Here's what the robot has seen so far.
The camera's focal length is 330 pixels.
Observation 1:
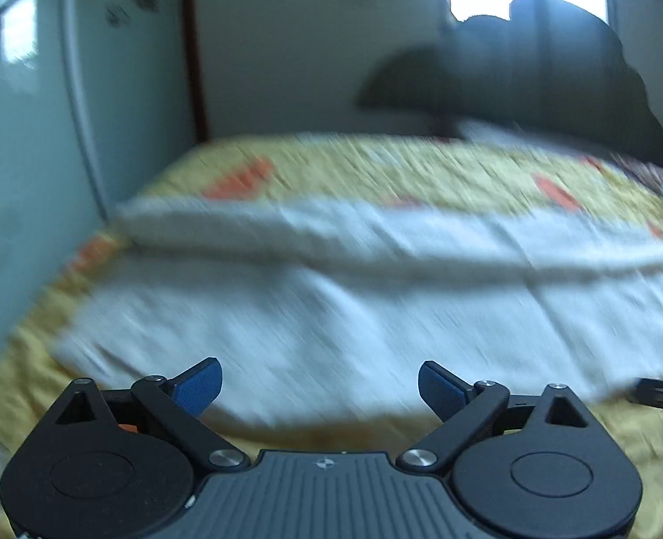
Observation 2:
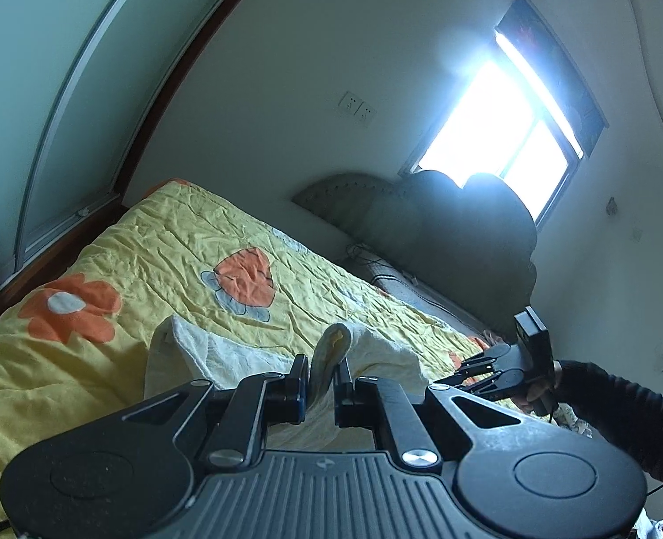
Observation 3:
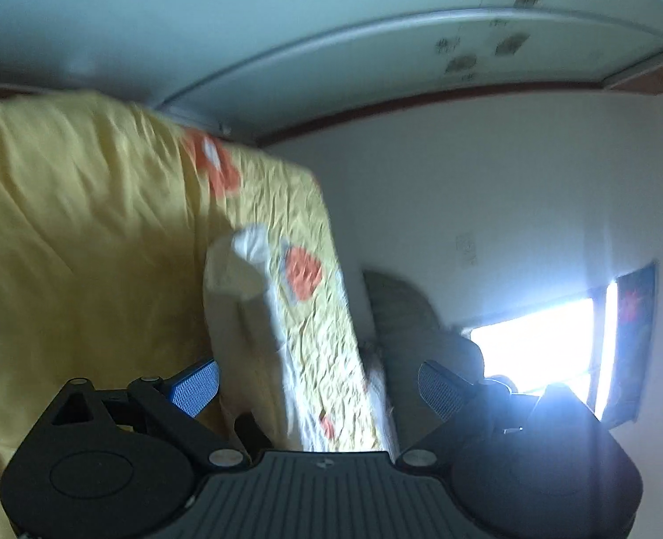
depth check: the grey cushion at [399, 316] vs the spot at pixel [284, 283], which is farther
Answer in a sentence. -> The grey cushion at [399, 316], it's more distant.
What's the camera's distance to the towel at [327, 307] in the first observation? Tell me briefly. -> Approximately 9.8in.
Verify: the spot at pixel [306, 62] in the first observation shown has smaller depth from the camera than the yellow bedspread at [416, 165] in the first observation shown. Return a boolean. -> false
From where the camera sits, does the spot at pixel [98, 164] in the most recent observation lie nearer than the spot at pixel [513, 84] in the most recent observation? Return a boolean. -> true
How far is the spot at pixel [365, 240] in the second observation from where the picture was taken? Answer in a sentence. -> It's about 64.3in away.
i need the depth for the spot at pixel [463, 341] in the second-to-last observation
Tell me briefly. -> Approximately 40.1in.
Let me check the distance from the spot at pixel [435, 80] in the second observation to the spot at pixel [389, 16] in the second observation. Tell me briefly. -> 15.8in or so.
